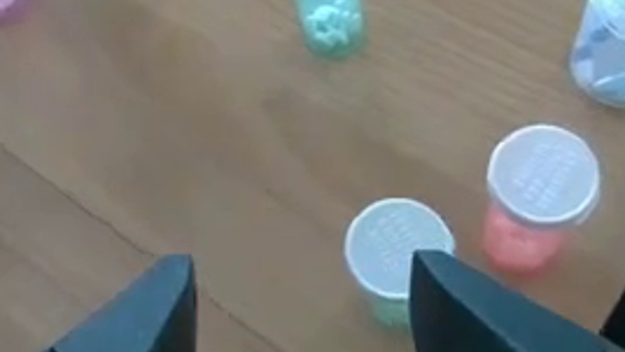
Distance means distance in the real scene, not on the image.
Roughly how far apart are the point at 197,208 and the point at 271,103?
4.8 centimetres

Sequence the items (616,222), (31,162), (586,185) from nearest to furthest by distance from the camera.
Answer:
(586,185)
(616,222)
(31,162)

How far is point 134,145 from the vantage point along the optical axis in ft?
0.93

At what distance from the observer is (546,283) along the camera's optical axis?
24.6 cm

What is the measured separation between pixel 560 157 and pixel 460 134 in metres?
0.07

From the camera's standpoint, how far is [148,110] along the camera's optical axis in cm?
28.8

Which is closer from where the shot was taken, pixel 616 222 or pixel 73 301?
pixel 616 222

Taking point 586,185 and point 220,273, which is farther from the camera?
point 220,273

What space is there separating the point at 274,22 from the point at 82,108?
8.3cm

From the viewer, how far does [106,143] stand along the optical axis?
0.28m

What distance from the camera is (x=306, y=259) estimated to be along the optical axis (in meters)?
0.26

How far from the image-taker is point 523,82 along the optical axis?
0.892 ft

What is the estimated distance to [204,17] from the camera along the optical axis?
0.30 m

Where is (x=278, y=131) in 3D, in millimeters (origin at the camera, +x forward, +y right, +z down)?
(278, -13, -16)

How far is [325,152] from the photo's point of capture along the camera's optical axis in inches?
10.72

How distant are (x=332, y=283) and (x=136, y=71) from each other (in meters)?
0.12

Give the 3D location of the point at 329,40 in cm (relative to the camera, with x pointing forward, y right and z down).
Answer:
(27.8, 0.6, -5.0)

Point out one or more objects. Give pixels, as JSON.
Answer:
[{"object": "white-capped bottle", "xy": [397, 250]}]
